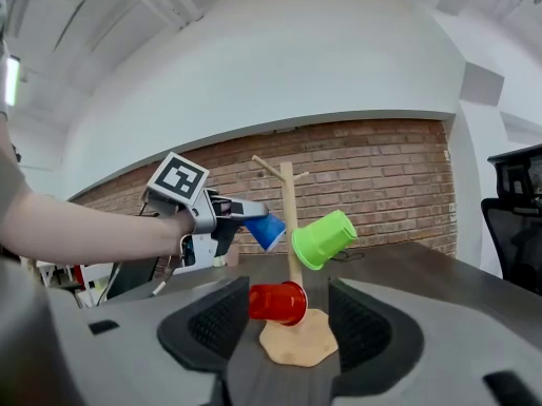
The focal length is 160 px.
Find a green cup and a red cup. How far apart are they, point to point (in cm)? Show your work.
Green cup: pixel (316, 242), depth ~ 21.3 cm
Red cup: pixel (283, 304), depth ~ 20.0 cm
Offset in the image plane ~ 10.0 cm
Depth offset = 21.3 - 20.0 = 1.3 cm
Distance = sqrt(offset in the image plane**2 + depth offset**2) = sqrt(10.0**2 + 1.3**2) = 10.1 cm
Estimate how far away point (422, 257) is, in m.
0.499
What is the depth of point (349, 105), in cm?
65.8
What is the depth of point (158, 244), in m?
0.172
